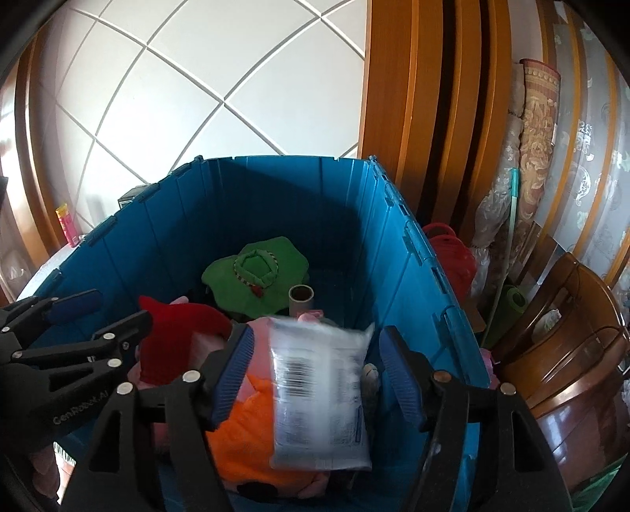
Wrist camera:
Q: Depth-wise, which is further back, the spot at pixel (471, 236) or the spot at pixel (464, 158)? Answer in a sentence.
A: The spot at pixel (471, 236) is farther.
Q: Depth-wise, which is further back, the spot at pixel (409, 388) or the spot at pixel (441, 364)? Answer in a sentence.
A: The spot at pixel (441, 364) is farther.
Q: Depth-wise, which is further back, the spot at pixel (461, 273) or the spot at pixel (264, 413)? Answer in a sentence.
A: The spot at pixel (461, 273) is farther.
